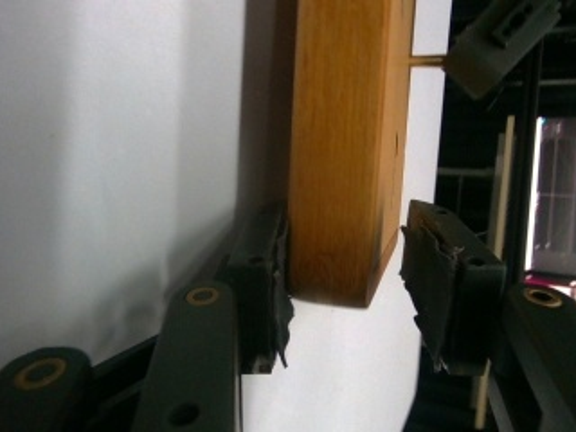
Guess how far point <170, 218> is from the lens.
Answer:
8.4 cm
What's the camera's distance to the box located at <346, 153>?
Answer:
8.4 cm
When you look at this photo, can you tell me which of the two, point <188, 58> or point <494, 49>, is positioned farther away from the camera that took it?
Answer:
Point <494, 49>
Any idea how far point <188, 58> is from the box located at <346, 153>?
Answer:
3.9 cm
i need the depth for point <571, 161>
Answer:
155.8 cm
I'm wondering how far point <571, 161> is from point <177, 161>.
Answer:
191.5 cm
